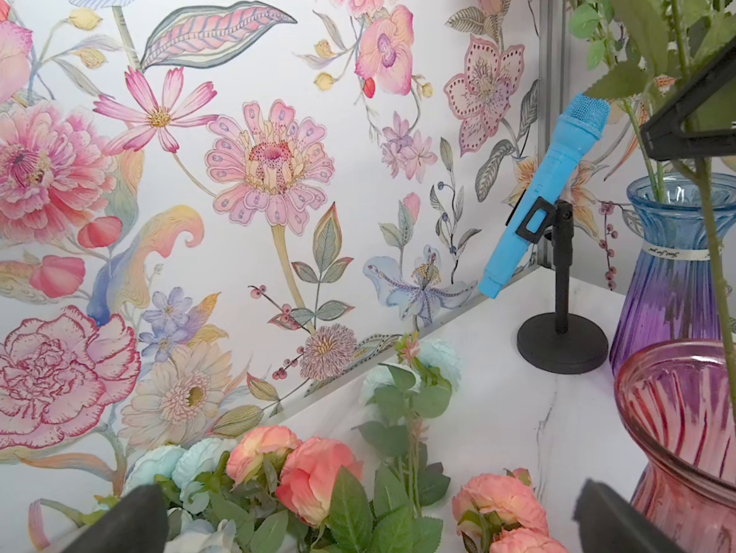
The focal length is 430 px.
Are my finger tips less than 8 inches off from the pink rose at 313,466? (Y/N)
N
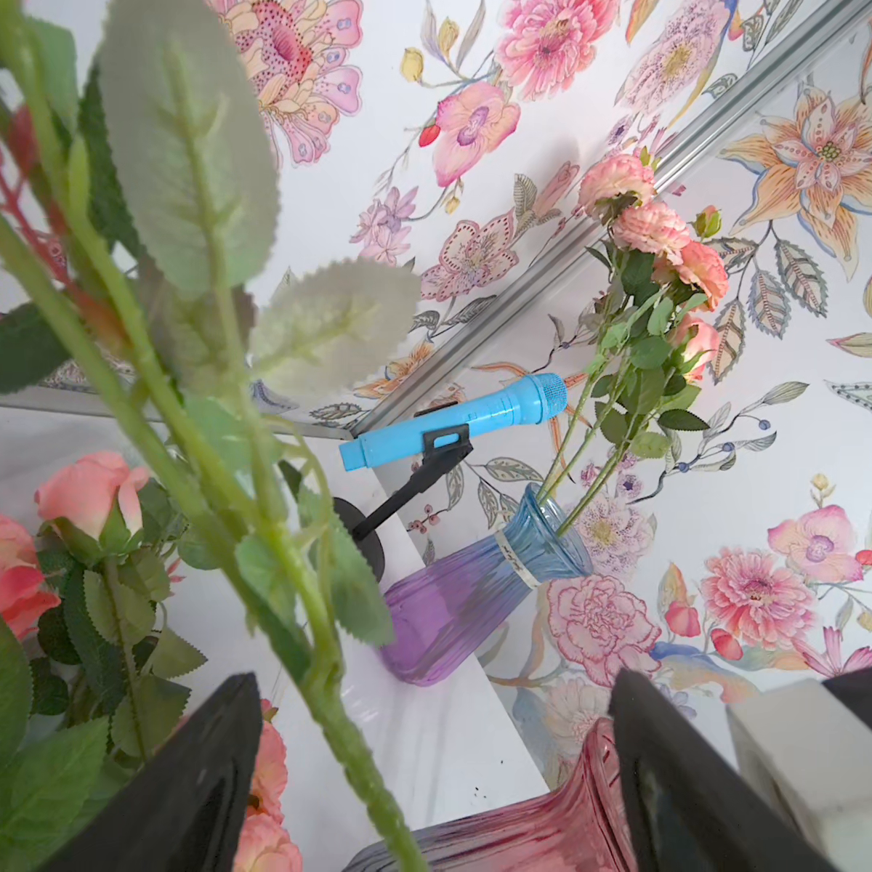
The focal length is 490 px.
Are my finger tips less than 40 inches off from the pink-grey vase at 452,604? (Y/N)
Y
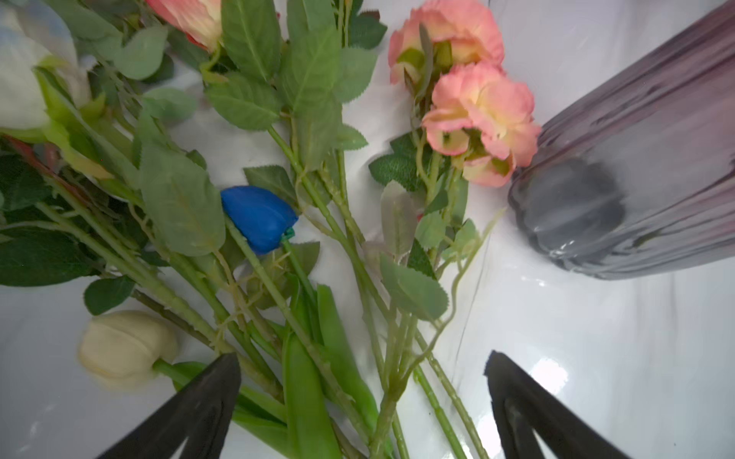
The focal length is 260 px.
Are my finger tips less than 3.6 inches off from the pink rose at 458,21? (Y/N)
N
